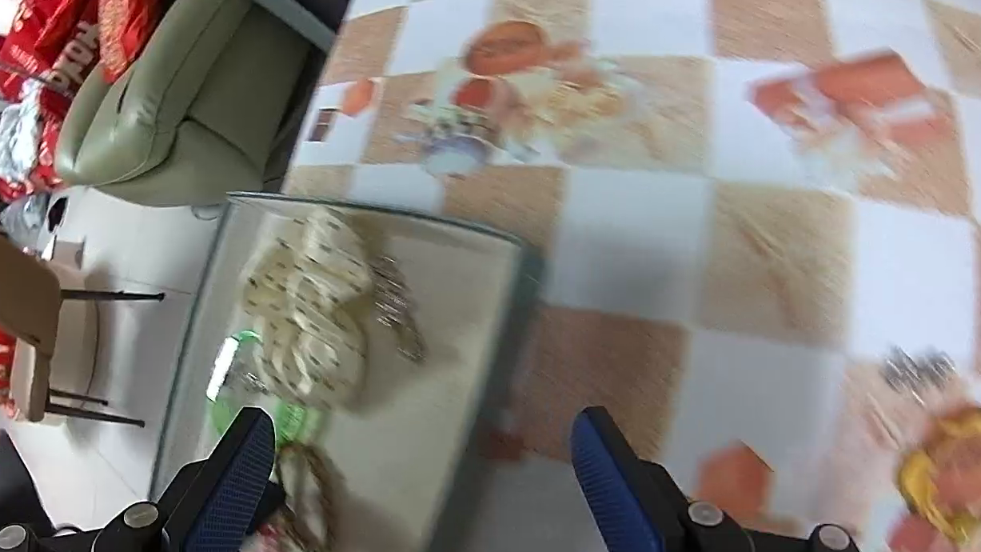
> I'd like the distance from the camera to the dotted cream scrunchie. Round it.
about 23cm
> Whats the length of the dotted cream scrunchie
Round it.
about 10cm
